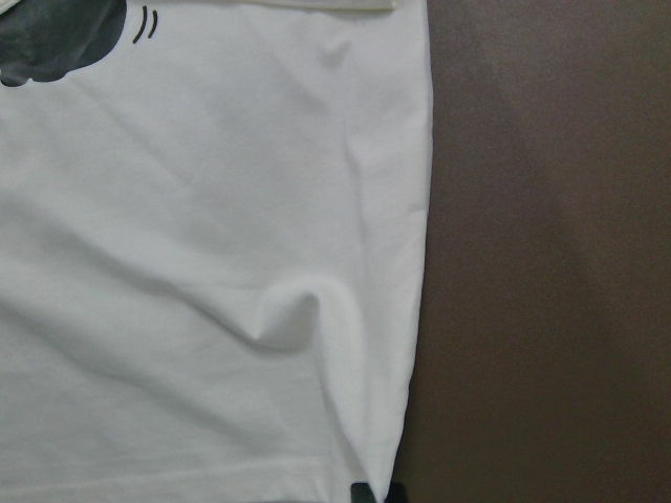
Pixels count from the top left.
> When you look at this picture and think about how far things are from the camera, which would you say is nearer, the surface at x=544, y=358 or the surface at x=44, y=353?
surface at x=544, y=358
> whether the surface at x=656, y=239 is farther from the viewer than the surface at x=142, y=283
nope
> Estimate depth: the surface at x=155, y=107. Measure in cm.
26.5
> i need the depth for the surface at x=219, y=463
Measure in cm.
24.1
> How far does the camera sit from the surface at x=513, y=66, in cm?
22.6
